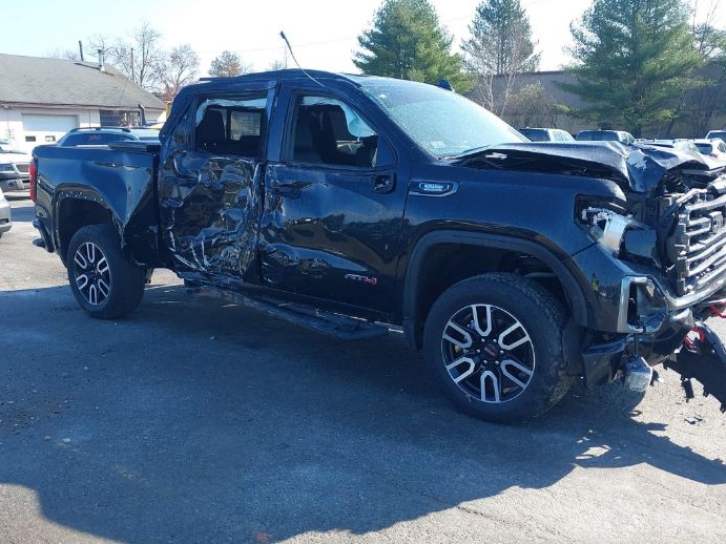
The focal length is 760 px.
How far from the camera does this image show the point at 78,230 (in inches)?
285

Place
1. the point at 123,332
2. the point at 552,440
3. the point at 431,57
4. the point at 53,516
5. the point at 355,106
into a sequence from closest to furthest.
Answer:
the point at 53,516 < the point at 552,440 < the point at 355,106 < the point at 123,332 < the point at 431,57

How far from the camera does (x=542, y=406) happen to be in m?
4.38

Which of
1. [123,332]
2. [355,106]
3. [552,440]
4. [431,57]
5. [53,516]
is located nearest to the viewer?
[53,516]

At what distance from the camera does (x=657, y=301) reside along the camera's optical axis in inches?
164

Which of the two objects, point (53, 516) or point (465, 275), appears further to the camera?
point (465, 275)

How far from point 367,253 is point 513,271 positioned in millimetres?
958

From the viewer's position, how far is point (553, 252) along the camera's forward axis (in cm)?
424

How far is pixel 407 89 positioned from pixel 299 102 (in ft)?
2.63

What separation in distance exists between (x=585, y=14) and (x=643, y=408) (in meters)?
38.4

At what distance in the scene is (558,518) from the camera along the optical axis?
356cm

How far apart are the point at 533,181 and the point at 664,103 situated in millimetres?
40008

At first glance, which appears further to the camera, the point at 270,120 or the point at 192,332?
the point at 192,332

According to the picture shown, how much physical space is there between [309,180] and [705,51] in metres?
47.7

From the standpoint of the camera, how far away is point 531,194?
430 cm

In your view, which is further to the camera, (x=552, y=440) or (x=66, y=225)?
(x=66, y=225)

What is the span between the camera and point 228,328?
6876 mm

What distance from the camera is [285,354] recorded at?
607 cm

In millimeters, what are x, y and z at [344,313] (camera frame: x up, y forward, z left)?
(-295, 5366, 135)

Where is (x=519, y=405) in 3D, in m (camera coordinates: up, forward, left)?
(-0.78, 4.43, -0.91)

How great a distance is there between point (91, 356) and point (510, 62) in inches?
1698

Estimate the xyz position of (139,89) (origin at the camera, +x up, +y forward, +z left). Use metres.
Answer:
(11.12, 46.09, 13.66)

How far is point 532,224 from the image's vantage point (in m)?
4.25
